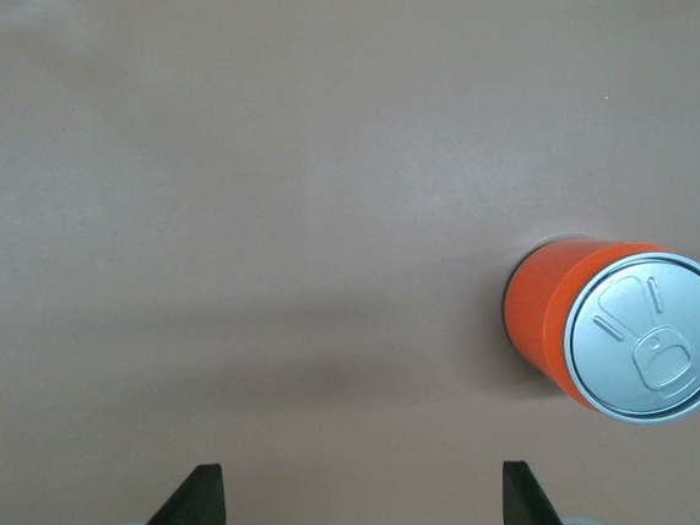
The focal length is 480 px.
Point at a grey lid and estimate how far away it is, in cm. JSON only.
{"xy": [652, 325], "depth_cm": 44.1}
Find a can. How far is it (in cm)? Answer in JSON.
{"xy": [628, 324], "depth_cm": 44.1}
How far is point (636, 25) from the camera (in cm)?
59.5
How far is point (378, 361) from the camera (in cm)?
65.4
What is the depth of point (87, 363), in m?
0.651
